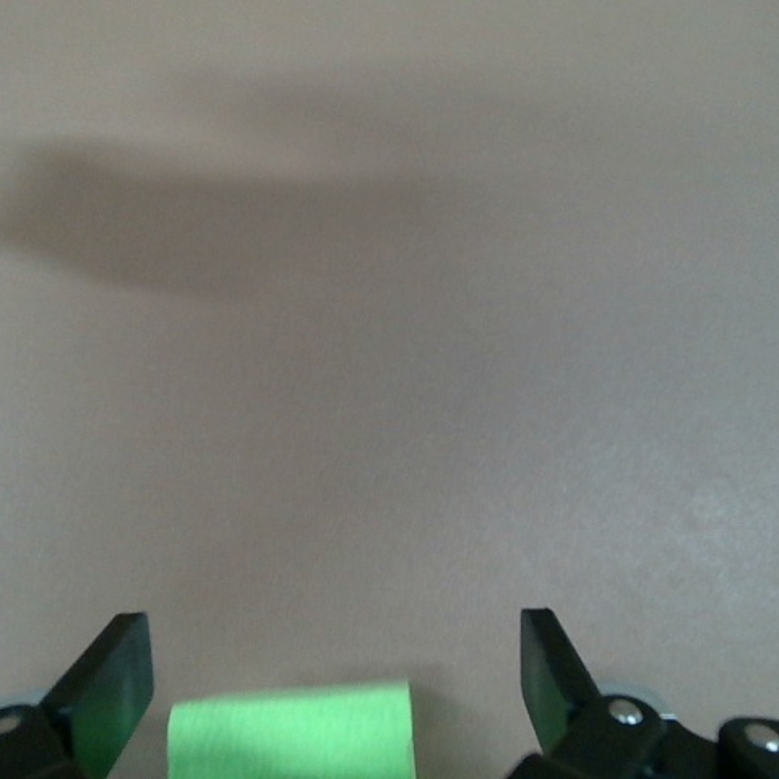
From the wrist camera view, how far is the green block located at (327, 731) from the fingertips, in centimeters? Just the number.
2.9
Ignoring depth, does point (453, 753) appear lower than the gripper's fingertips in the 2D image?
yes
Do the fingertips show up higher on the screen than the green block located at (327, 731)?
yes
